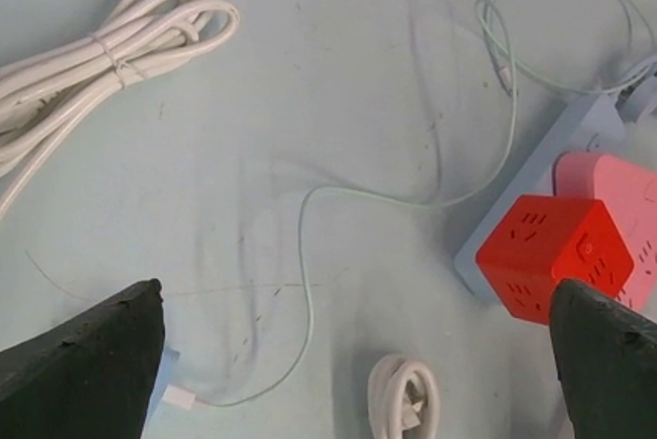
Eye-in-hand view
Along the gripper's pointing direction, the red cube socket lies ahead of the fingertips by 14 centimetres.
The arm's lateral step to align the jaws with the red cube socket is 11 centimetres right.
